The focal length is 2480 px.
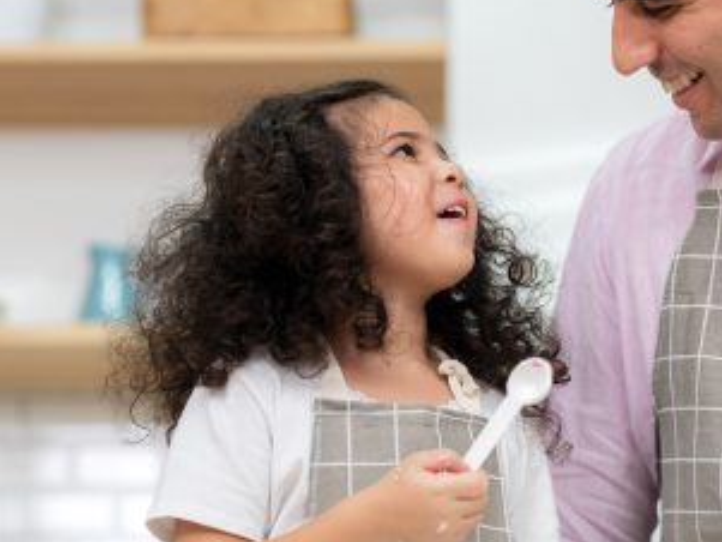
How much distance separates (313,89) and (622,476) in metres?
0.45

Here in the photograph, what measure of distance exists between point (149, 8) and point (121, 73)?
0.39ft

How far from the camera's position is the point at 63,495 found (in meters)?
4.38

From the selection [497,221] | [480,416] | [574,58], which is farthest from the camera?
[574,58]

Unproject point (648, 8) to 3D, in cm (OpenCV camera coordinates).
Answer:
(25, -23, 214)

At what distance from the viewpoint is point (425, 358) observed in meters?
2.11

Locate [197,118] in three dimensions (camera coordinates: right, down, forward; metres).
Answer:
(-0.29, -0.27, 4.43)

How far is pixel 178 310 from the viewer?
2076 mm

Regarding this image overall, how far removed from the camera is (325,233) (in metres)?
2.06

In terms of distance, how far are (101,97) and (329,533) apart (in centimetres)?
264

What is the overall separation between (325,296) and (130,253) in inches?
85.5

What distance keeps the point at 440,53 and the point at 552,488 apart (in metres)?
1.99

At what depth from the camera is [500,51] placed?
13.1 ft

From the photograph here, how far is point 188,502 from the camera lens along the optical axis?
6.18 feet

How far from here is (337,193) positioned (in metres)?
2.10

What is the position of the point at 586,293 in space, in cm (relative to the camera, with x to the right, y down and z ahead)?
(20, 2, 224)

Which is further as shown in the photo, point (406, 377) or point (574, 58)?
point (574, 58)

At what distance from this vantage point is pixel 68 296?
4450 mm

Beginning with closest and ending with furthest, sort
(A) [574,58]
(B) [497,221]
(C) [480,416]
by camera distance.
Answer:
(C) [480,416] → (B) [497,221] → (A) [574,58]

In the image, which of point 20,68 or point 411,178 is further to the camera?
point 20,68

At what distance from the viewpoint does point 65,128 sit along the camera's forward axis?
178 inches

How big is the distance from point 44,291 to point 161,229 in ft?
7.29

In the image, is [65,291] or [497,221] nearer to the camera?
[497,221]
